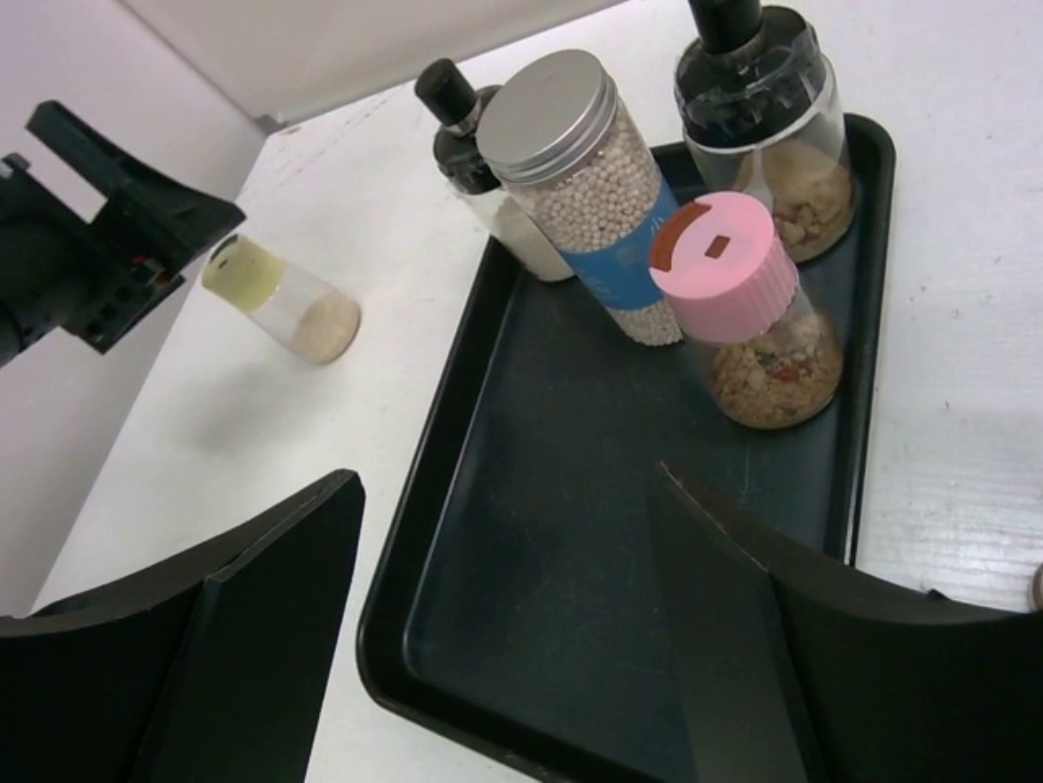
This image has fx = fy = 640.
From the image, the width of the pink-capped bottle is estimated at 0.05 metres.
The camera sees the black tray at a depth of 0.33 metres.
